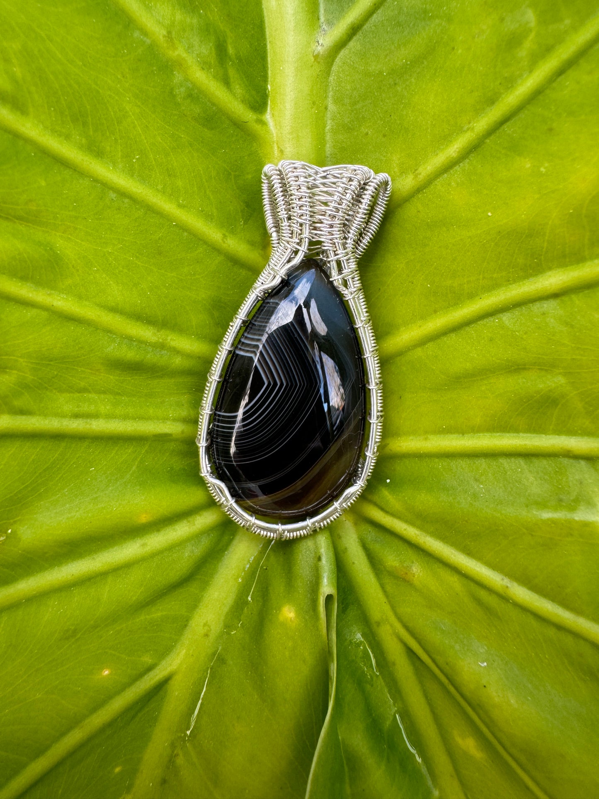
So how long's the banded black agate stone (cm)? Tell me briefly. 4 centimetres.
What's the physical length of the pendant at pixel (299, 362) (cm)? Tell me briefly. My estimate is 6 centimetres.
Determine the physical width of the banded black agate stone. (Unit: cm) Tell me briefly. Just about 2 centimetres.
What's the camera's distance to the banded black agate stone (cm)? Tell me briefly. Its depth is about 11 centimetres.
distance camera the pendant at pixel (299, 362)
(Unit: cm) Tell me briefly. Roughly 11 centimetres from the viewpoint.
